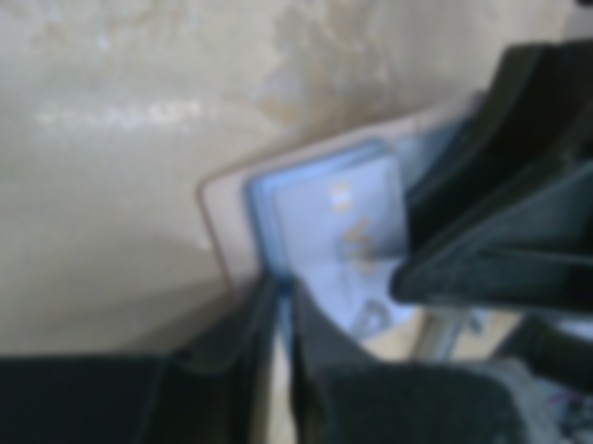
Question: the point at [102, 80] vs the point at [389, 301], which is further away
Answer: the point at [389, 301]

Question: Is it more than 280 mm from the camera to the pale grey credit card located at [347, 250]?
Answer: nope

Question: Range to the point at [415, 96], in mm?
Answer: 208 mm

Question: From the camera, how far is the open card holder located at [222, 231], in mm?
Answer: 137 mm

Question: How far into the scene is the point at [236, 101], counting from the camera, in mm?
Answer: 133 mm

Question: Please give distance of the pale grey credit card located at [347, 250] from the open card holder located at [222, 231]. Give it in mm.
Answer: 53 mm

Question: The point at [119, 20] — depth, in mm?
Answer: 104 mm

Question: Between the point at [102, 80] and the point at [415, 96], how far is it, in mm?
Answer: 165 mm

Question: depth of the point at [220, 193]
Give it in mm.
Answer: 133 mm

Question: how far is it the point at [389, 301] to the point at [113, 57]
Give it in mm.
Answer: 146 mm

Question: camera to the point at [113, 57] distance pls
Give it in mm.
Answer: 105 mm

